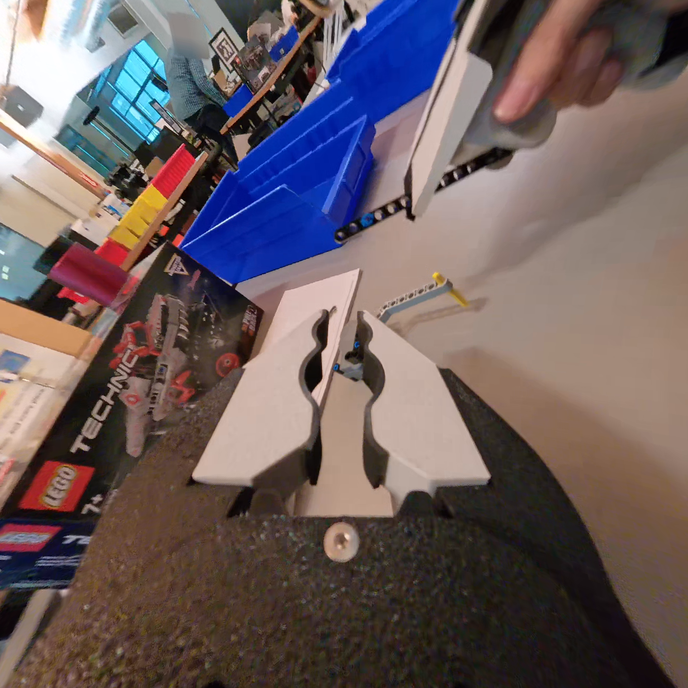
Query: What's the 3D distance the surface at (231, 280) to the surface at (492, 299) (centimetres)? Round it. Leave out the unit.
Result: 45
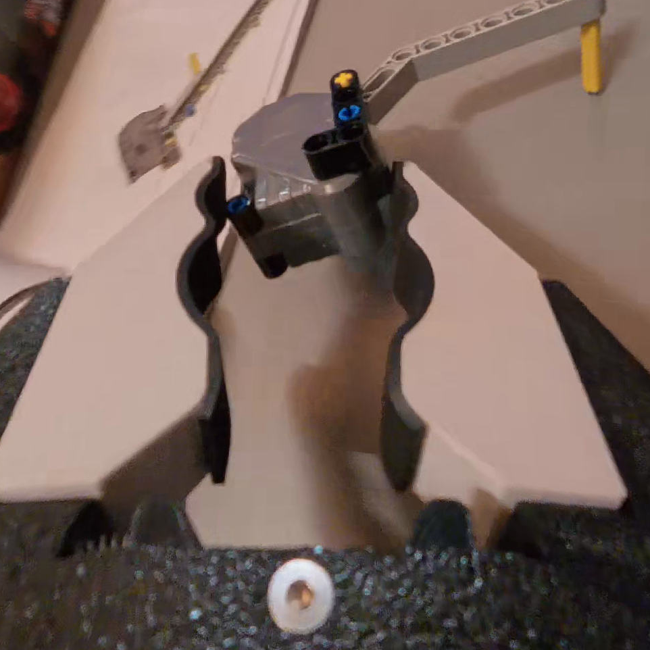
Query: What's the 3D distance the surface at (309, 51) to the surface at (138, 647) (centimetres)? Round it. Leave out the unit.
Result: 20
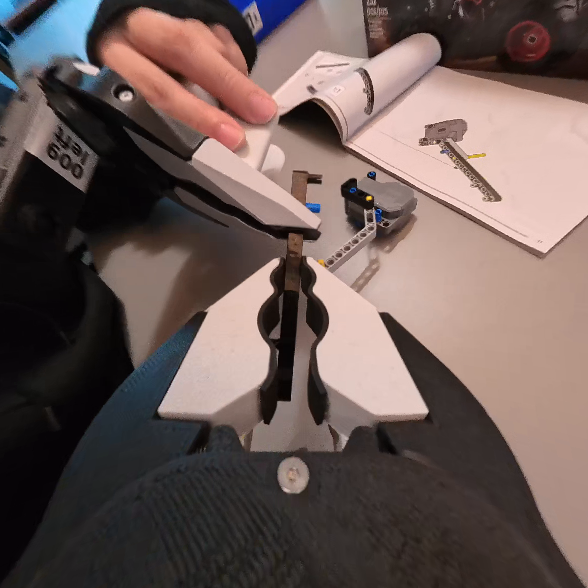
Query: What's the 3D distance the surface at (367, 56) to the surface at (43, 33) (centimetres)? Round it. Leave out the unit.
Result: 153
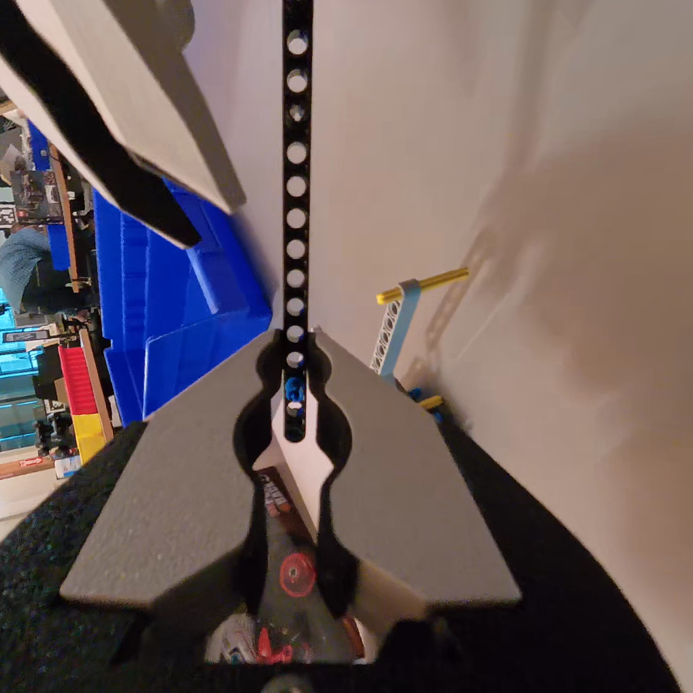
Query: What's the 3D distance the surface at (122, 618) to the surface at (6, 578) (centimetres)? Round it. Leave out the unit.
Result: 2
